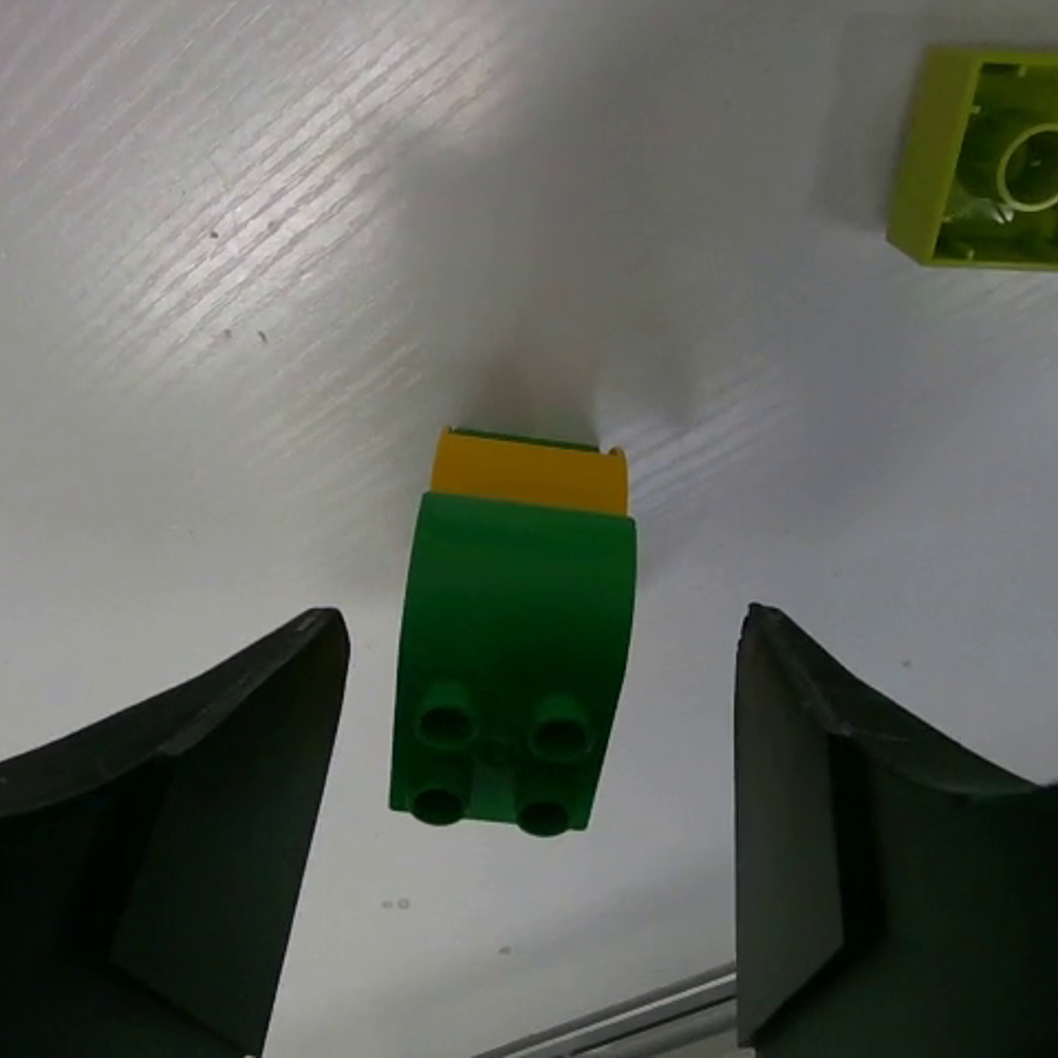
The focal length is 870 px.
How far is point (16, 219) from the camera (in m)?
0.162
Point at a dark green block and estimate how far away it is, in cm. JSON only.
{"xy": [521, 589], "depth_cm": 12.0}
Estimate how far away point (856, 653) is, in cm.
21.2
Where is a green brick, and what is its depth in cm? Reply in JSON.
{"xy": [1050, 164], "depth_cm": 13.8}
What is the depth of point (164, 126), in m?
0.154
